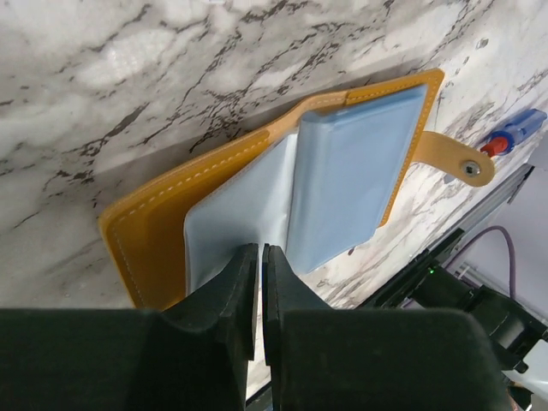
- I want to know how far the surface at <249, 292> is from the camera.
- Roughly 9.0 cm.
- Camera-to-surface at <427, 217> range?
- Roughly 34.9 cm.
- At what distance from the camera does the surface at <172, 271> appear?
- Roughly 11.7 cm.
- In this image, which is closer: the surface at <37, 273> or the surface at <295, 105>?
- The surface at <37, 273>.
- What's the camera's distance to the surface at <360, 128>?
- Roughly 13.6 cm.
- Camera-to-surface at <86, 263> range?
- Roughly 10.6 cm.
